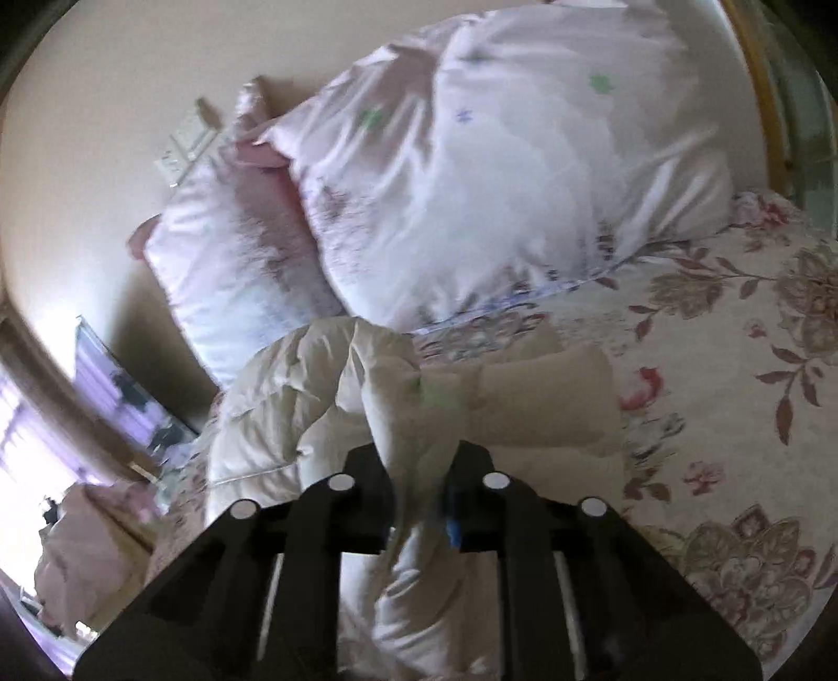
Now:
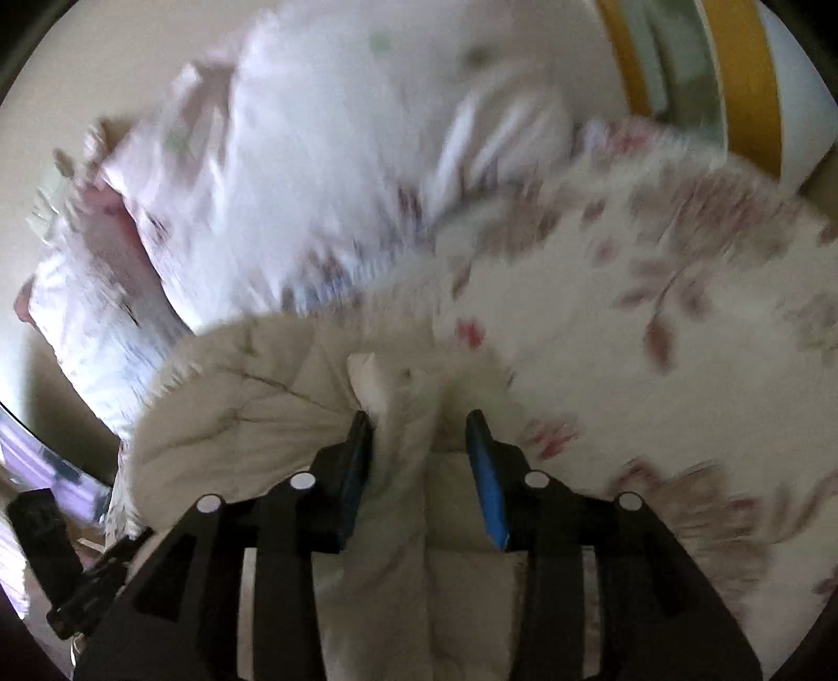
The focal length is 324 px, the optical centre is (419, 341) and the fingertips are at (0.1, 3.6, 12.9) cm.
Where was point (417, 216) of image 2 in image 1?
[608, 256]
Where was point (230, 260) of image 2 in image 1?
[421, 252]
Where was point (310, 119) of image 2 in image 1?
[533, 138]
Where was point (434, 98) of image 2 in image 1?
[643, 150]
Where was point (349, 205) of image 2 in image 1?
[557, 230]
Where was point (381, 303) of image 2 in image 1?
[562, 331]
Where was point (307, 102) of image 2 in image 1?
[530, 119]
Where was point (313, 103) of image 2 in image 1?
[537, 122]
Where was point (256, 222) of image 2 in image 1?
[458, 222]
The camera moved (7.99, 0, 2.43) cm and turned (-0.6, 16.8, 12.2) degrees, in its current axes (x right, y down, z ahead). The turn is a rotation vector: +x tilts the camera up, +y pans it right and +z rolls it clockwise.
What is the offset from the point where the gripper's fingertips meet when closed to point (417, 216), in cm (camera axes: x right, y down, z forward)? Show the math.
In image 1: (608, 256)
Lens distortion: too large to triangulate
Estimated depth ~ 28.6 cm
Right of the camera ~ -0.2 cm
Down from the camera ~ -11.7 cm
From the fingertips = (right, down, depth) - fingertips = (-0.2, -11.7, 28.6) - (0.1, 3.6, 12.9) = (-0.3, -15.3, 15.7) cm
Between the fingers? no
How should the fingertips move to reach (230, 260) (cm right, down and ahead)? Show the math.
In image 1: (421, 252)
Lens distortion: too large to triangulate
Estimated depth ~ 27.6 cm
Right of the camera ~ -18.9 cm
Down from the camera ~ -8.1 cm
From the fingertips = (right, down, depth) - fingertips = (-18.9, -8.1, 27.6) - (0.1, 3.6, 12.9) = (-19.0, -11.7, 14.7) cm
Between the fingers? no
